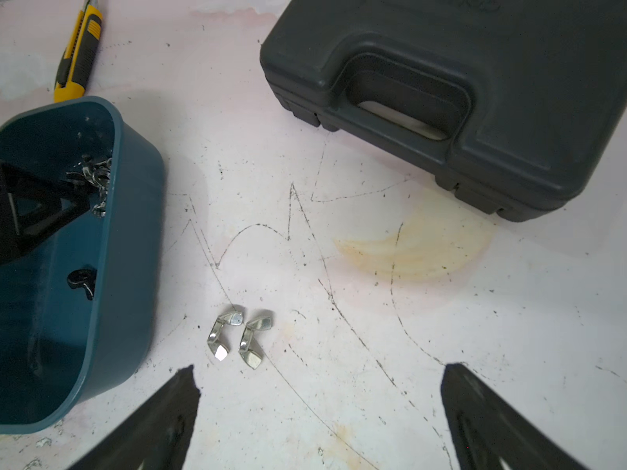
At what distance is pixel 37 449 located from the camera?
9.87 inches

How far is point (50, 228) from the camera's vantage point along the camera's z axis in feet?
0.742

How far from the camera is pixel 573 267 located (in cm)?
18.2

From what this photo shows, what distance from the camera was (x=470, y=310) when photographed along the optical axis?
7.55 inches

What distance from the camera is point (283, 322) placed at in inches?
8.73

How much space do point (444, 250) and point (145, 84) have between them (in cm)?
36.7

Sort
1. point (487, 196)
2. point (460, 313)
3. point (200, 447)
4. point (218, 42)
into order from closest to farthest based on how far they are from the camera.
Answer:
1. point (487, 196)
2. point (460, 313)
3. point (200, 447)
4. point (218, 42)

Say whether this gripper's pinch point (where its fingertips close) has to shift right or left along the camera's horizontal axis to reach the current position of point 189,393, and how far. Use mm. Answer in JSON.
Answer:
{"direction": "left", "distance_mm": 45}

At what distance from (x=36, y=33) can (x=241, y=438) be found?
575mm

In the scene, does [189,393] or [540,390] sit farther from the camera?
[540,390]

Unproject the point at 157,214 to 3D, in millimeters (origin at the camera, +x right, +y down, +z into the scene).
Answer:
(-150, -19, 257)

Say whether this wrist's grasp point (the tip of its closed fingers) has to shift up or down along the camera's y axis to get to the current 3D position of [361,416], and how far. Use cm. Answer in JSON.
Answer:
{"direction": "down", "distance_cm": 7.5}

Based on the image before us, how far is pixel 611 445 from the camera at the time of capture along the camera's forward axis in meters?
0.160

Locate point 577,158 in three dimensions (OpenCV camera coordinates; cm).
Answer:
(14.1, -3.8, 13.7)

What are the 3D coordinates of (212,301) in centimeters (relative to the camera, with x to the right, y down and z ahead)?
(-9.0, 5.6, 24.0)

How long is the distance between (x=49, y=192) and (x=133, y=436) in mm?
252

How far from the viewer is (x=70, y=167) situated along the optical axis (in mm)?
302

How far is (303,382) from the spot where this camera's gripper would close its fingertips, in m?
0.128

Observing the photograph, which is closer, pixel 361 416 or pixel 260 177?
pixel 361 416

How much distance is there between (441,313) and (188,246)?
0.229 metres

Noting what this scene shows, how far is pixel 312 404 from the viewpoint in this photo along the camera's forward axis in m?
0.204

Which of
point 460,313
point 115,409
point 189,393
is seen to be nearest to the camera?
point 189,393

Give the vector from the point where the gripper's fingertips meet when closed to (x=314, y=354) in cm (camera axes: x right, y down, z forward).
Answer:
(-0.1, 3.9, 11.5)

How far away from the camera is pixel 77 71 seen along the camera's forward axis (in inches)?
12.71

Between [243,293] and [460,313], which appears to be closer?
[460,313]

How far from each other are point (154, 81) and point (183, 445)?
35.4cm

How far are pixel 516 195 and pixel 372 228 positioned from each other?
98 millimetres
